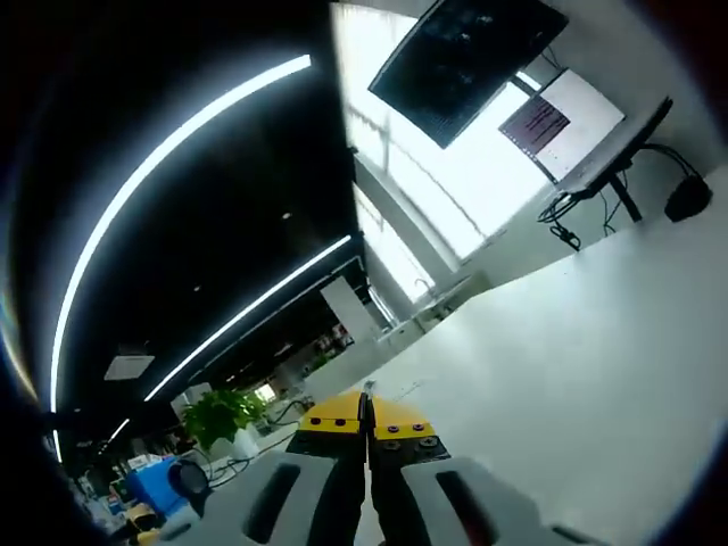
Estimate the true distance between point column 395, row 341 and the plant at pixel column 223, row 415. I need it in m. ~2.367 m
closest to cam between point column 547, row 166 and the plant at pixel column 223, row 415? Point column 547, row 166 is the nearer one.
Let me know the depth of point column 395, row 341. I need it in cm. Its depth is about 287.3 cm.
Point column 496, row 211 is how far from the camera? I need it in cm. I'd estimate 127.8 cm.
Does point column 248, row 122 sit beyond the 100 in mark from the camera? No.
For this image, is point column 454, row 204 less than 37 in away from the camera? No.
